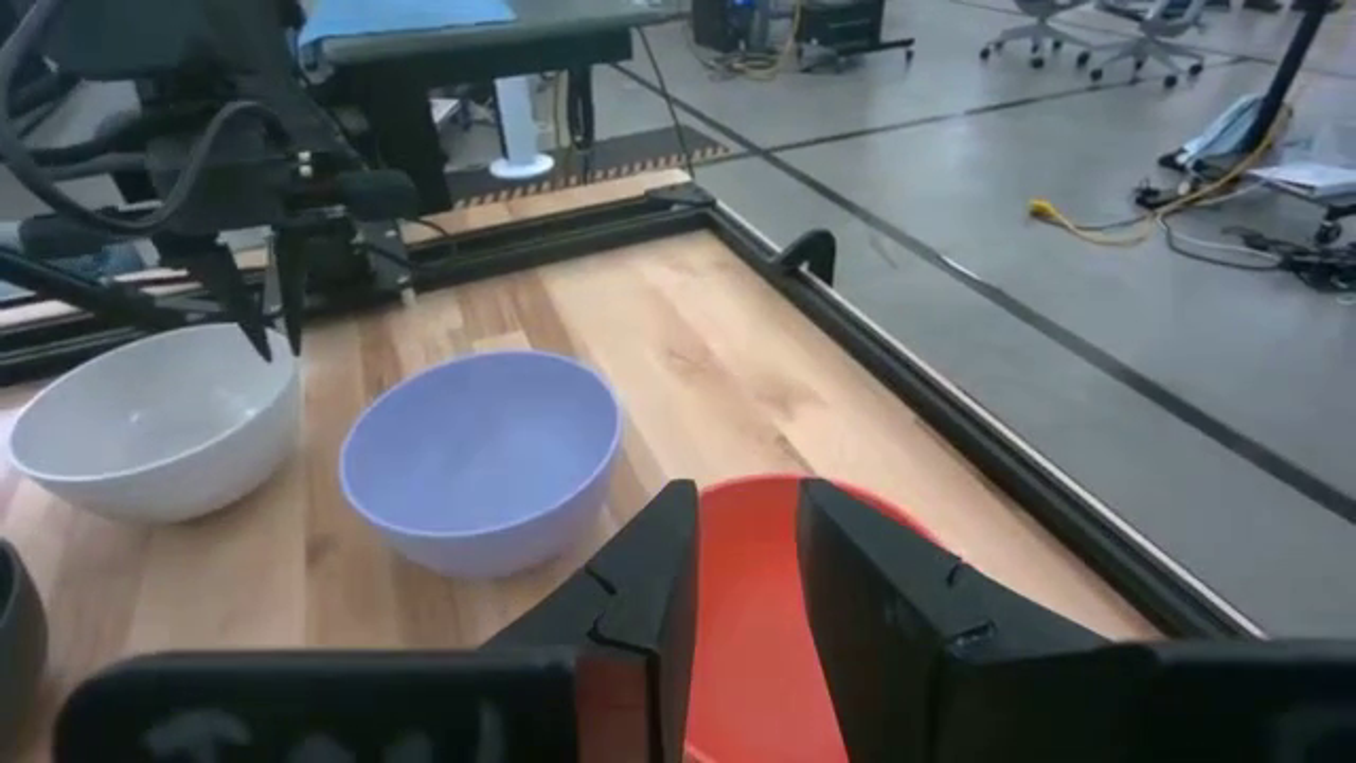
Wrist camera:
Depth to the black frame rail, please. Use cm.
Answer: It's about 55.1 centimeters away.
From this vantage point, how far off is the white bowl at x=153, y=435, in cm?
Answer: Around 46.2 centimeters.
Which object, the lavender bowl at x=482, y=446 or the black bowl at x=22, y=605, has more distance to the camera?
Answer: Looks like the lavender bowl.
